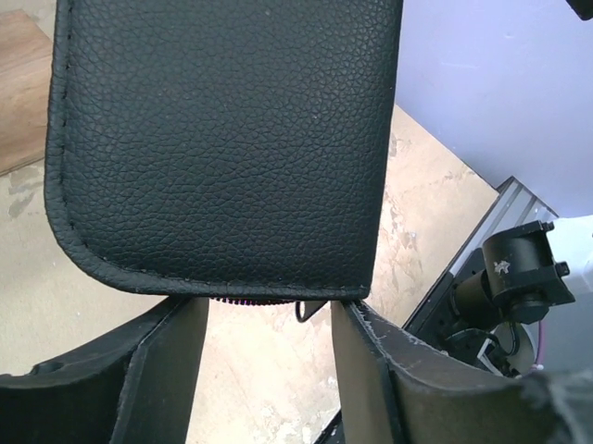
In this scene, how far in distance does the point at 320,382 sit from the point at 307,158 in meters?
0.350

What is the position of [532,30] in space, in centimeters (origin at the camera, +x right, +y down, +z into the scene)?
(32.3, -26.4, 54.8)

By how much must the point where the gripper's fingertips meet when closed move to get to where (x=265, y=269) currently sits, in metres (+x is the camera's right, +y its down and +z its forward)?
(0.002, -0.013, -0.041)

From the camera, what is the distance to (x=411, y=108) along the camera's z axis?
0.724 meters

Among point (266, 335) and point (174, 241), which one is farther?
point (266, 335)

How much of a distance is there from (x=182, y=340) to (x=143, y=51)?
0.235 ft

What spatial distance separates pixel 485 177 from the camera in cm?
71.2

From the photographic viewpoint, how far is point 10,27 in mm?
498

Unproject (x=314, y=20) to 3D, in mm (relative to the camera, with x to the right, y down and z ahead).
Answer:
(5, -54, 107)

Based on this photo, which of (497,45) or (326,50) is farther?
(497,45)

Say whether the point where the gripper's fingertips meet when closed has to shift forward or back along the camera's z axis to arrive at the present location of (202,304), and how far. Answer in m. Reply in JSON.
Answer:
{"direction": "back", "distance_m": 0.029}

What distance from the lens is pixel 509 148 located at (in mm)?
658

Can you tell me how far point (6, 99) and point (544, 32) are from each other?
0.682 metres

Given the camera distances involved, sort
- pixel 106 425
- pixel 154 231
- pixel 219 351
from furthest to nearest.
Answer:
1. pixel 219 351
2. pixel 154 231
3. pixel 106 425

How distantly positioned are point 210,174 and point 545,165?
0.686 m

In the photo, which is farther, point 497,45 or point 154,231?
point 497,45

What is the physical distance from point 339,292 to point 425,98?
0.667 meters

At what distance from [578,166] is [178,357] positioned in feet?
2.298

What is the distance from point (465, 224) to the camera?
0.598 meters

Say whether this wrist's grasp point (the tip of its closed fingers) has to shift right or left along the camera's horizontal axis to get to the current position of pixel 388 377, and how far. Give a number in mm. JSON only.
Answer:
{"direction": "right", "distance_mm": 26}

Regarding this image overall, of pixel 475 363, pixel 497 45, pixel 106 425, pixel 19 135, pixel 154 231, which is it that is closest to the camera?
pixel 106 425

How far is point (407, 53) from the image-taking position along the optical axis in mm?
674

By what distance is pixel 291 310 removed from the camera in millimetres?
439

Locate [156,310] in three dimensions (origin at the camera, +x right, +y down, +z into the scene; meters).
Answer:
(-0.037, 0.023, 0.103)

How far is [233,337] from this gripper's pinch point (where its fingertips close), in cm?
27.5

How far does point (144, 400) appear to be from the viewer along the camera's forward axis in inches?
2.77

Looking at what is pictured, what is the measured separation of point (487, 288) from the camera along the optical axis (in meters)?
0.448
